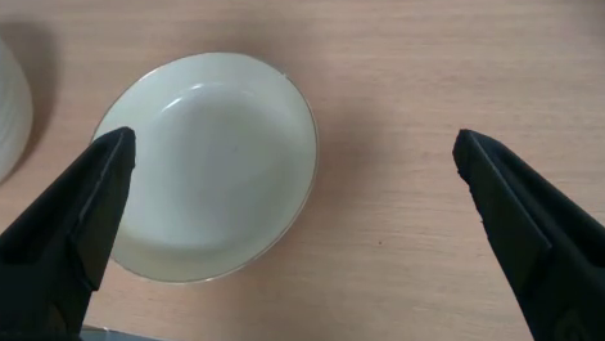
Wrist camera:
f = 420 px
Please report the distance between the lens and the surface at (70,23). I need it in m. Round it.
~0.32 metres.
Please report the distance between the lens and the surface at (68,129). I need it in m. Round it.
~0.28 metres.
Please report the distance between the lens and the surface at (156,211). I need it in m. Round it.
~0.24 metres.
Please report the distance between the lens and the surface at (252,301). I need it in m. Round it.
~0.22 metres.
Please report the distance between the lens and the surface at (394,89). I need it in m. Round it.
~0.26 metres.
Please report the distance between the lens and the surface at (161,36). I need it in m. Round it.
~0.30 metres.
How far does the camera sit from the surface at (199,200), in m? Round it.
~0.24 metres.
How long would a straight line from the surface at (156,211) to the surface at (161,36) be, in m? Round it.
~0.14 metres.
